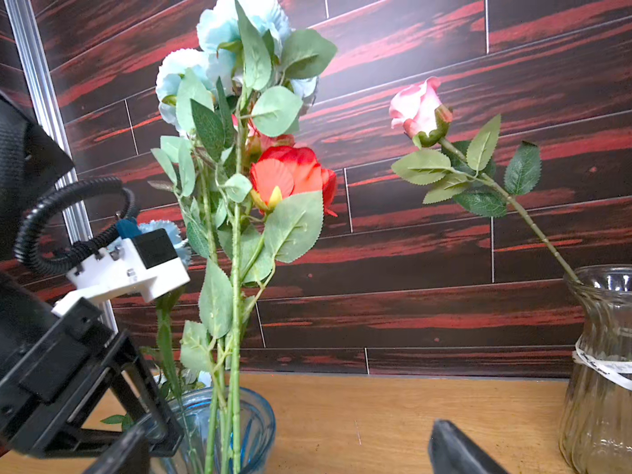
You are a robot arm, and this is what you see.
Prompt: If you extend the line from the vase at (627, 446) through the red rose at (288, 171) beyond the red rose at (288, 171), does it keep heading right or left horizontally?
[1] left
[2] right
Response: [1]

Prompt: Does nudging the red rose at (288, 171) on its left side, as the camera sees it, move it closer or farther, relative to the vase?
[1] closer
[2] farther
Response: [1]

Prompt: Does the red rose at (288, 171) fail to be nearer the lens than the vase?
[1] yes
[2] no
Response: [2]

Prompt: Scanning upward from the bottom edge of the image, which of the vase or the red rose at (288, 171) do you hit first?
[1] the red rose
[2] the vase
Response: [2]

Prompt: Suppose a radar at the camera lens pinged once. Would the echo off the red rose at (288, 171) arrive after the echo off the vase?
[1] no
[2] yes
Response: [1]

